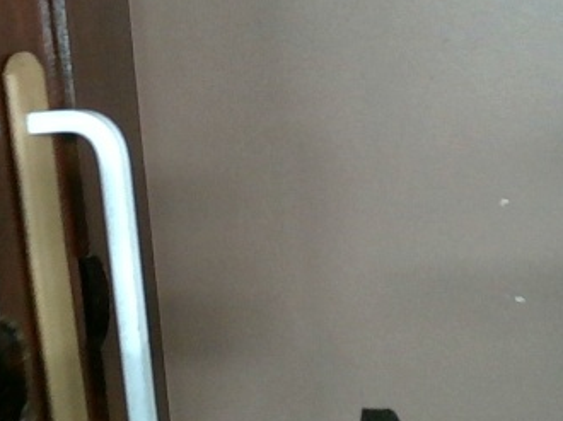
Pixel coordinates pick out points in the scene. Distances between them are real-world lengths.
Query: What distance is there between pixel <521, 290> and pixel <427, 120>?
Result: ~10.8 cm
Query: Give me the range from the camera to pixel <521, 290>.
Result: ~38.0 cm
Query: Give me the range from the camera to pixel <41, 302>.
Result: ~21.9 cm
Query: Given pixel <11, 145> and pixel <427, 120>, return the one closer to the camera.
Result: pixel <11, 145>
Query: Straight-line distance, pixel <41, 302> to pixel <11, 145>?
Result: ~5.5 cm
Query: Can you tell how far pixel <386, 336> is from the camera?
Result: ~39.0 cm
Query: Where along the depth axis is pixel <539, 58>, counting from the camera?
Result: ~35.6 cm
